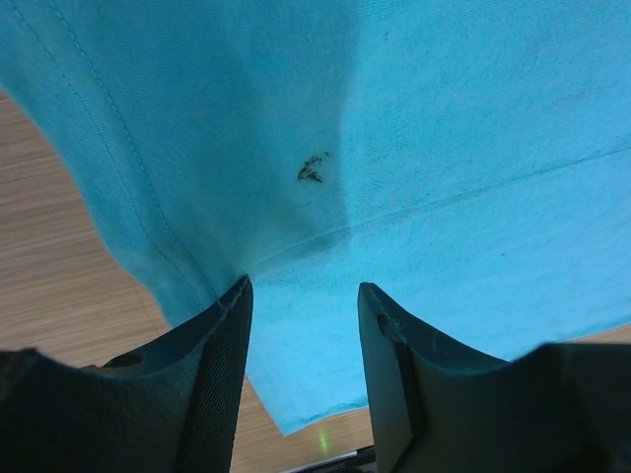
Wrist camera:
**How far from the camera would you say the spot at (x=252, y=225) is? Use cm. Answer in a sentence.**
Along the camera's viewing axis, the spot at (x=252, y=225) is 14.0 centimetres out.

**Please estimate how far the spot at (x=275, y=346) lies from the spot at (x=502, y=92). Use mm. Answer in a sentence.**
The actual distance between the spot at (x=275, y=346) and the spot at (x=502, y=92) is close to 153 millimetres.

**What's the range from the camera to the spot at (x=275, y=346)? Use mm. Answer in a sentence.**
The camera sees the spot at (x=275, y=346) at a depth of 202 millimetres.

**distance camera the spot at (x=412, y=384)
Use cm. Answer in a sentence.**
The distance from the camera to the spot at (x=412, y=384) is 7.1 centimetres.

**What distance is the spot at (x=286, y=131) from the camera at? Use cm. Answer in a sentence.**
Seen from the camera, the spot at (x=286, y=131) lies at a depth of 11.7 centimetres.

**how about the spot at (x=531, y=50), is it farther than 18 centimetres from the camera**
Nope.

